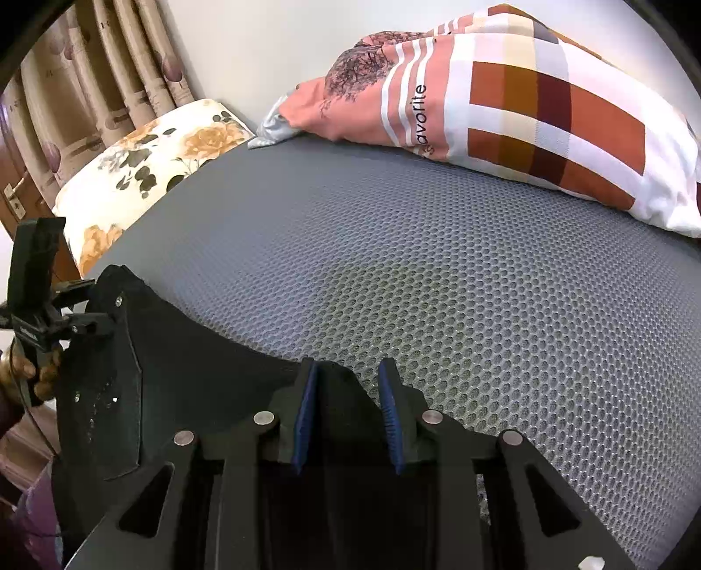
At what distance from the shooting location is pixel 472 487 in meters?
0.05

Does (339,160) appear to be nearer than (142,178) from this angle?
Yes

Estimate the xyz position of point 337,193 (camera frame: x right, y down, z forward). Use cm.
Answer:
(-1.1, -10.3, 25.3)

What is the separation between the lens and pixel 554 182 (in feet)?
0.55

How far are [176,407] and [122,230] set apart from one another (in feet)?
1.96

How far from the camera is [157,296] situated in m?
0.18

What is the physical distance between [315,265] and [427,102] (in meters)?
0.18

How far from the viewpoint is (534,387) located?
4.00 inches

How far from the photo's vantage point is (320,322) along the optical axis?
0.16m

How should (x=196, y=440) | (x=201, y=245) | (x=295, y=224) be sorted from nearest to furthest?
(x=196, y=440)
(x=295, y=224)
(x=201, y=245)

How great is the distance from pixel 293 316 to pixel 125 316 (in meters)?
0.13

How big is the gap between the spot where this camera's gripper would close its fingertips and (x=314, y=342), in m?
0.03

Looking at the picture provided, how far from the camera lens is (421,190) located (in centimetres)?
22.2

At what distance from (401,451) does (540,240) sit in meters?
0.17

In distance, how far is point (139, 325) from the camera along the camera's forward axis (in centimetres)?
14.2

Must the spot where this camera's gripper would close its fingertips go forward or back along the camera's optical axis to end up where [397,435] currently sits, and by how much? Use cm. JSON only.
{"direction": "back", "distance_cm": 5.9}

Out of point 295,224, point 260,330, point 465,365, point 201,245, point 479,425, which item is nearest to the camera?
point 479,425

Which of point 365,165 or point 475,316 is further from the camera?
point 365,165

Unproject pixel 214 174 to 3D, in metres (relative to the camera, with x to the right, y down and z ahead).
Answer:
(-0.267, -0.243, 0.445)

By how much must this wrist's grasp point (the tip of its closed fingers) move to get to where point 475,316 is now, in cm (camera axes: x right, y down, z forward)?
(6.7, -2.6, 0.6)

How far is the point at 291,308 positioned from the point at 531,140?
228 mm

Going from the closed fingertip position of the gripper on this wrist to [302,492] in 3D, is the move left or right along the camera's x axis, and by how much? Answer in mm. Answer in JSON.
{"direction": "left", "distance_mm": 19}

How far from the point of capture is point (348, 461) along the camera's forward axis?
0.09 m

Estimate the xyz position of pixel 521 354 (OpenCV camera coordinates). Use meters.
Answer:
(0.087, 0.029, 0.114)

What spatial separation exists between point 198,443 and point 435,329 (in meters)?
0.12

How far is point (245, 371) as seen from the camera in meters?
0.13
